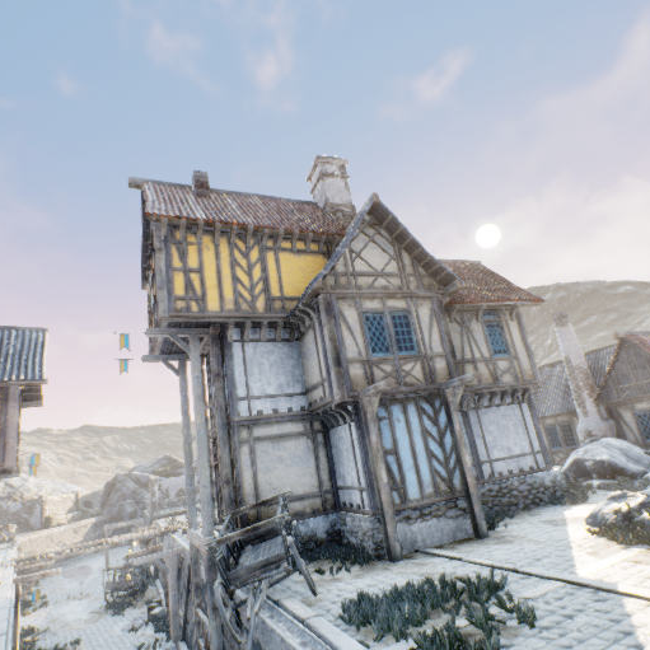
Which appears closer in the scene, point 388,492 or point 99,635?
point 388,492

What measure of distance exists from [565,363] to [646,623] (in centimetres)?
1857

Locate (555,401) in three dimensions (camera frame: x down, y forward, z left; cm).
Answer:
(434, 2324, -1295)

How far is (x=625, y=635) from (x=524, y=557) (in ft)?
12.1

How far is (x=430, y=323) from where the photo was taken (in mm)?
12572

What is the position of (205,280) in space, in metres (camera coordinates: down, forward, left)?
(-1.31, 12.07, 3.58)

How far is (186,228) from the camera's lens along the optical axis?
12373 millimetres

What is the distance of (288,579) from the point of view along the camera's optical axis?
9.22 meters

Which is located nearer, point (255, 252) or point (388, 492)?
point (388, 492)

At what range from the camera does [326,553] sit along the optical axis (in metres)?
10.7

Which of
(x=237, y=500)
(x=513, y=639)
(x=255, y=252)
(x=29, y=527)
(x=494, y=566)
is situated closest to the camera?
(x=513, y=639)

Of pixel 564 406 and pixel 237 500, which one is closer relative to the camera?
pixel 237 500

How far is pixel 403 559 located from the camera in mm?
9539

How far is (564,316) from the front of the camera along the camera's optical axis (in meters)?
22.0

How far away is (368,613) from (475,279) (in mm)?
13445

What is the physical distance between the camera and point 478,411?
14255 millimetres

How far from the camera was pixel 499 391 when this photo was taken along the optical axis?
14.3m

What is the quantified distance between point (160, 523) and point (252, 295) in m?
21.8

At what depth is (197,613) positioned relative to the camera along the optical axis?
11896mm

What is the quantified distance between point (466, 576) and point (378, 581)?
1728 millimetres

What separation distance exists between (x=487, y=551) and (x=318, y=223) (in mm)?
11367

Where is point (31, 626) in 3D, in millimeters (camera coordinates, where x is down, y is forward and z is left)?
(15128, 19216, 14765)

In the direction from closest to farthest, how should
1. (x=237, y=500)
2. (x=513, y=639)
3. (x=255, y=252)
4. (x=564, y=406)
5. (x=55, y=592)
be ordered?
(x=513, y=639) < (x=237, y=500) < (x=255, y=252) < (x=564, y=406) < (x=55, y=592)
